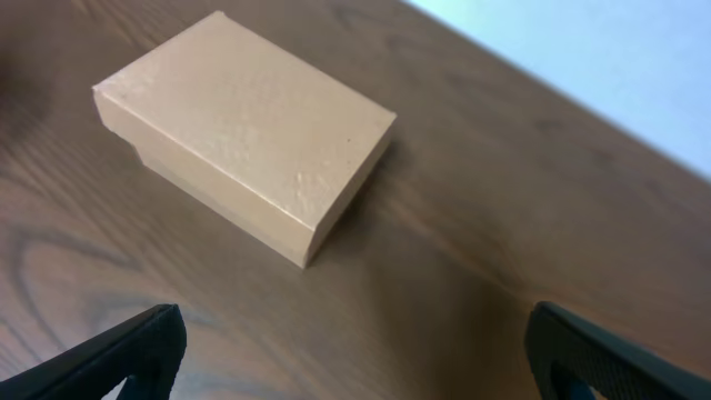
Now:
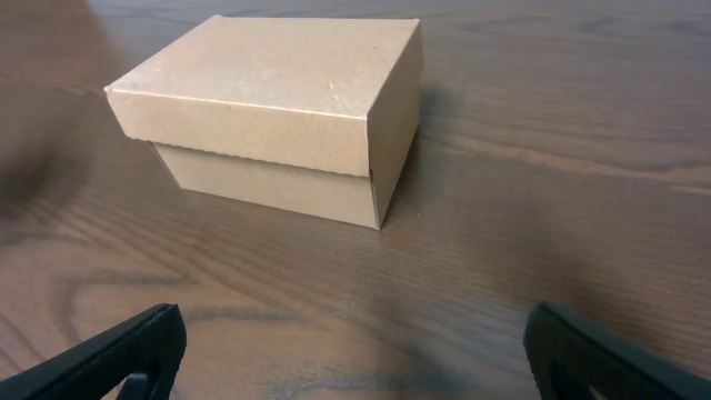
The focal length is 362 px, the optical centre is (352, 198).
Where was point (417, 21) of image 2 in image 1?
[393, 117]
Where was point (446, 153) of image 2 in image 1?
[379, 214]
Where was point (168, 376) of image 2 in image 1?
on the gripper
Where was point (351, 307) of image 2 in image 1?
[261, 330]
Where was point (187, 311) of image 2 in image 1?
[130, 295]
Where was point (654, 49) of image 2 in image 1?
[573, 171]
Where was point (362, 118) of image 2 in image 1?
[312, 228]
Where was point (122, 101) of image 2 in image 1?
[109, 106]
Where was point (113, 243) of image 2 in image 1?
[69, 204]
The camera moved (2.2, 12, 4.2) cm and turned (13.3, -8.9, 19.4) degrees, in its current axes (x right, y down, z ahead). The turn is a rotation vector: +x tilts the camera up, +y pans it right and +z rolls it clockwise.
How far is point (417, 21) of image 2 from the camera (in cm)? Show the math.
Match in image 1: (393, 117)
Lens distortion: small
Corrected for the turn = (393, 117) rotated by (-13.3, 8.9, -19.4) degrees = (433, 182)
Disparity in y = 182 - 21 = 161 px
Pixels from centre = 182 - 198 = -16 px
Depth = (focal length · move down - pixels from centre · move ahead) / disparity = (362 · 12 - (-16) · 4.2) / 161 = (4344 - (-67.2)) / 161 = 4411.2 / 161 = 27.4 cm
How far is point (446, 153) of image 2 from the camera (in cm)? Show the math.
Match in image 1: (379, 214)
Lens distortion: small
Corrected for the turn = (379, 214) rotated by (-13.3, 8.9, -19.4) degrees = (457, 280)
Disparity in y = 280 - 153 = 127 px
Pixels from centre = 280 - 198 = 82 px
Depth = (focal length · move down - pixels from centre · move ahead) / disparity = (362 · 12 - 82 · 4.2) / 127 = (4344 - 344.4) / 127 = 3999.6 / 127 = 31.5 cm
